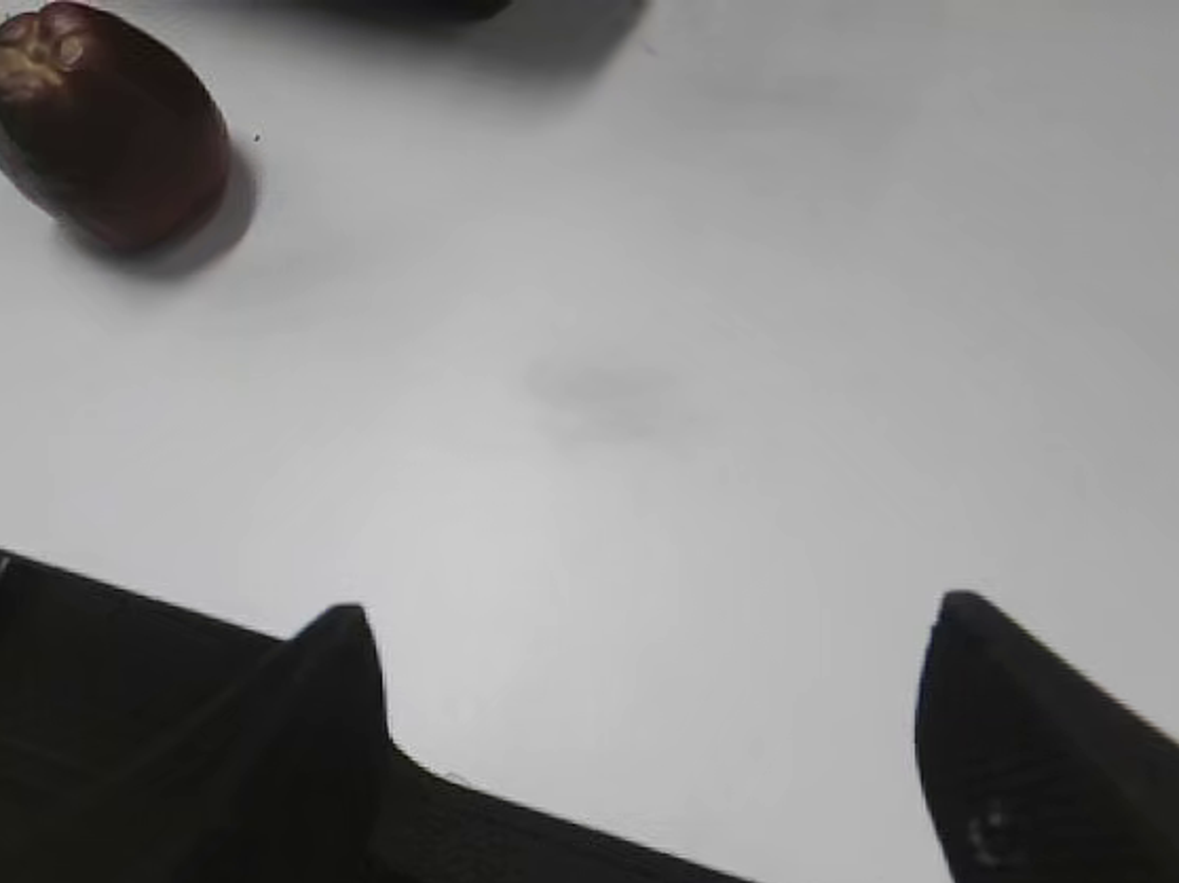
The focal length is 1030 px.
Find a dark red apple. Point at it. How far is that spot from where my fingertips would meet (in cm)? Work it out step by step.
Where the fingertips would meet: pixel (658, 686), depth ≈ 12.1 cm
Dark red apple: pixel (104, 127), depth ≈ 34.3 cm
Forward = object depth - fingertip depth = 34.3 - 12.1 = 22.2 cm
Right of the fingertips ≈ -18.4 cm
Down from the fingertips ≈ -13.7 cm
Distance = √(forward² + right² + down²) = √(22.2² + (-18.4)² + (-13.7)²) = 31.9 cm
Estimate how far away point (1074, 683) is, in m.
0.097
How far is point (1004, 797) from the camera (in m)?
0.097
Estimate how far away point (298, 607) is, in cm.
33.9
